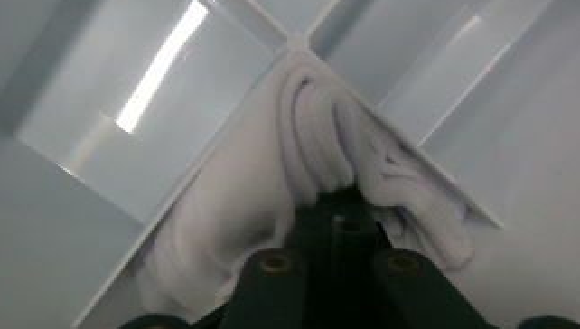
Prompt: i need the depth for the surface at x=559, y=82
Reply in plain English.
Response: Along the camera's viewing axis, the surface at x=559, y=82 is 10.0 cm out.

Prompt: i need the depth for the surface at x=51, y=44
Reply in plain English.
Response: Along the camera's viewing axis, the surface at x=51, y=44 is 11.3 cm out.

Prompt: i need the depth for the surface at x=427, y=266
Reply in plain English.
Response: Along the camera's viewing axis, the surface at x=427, y=266 is 7.0 cm out.

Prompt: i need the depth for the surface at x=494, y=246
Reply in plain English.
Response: Along the camera's viewing axis, the surface at x=494, y=246 is 8.4 cm out.

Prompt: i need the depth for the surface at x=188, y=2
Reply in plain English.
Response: Along the camera's viewing axis, the surface at x=188, y=2 is 11.6 cm out.

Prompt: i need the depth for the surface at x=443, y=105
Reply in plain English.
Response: Along the camera's viewing axis, the surface at x=443, y=105 is 13.1 cm out.

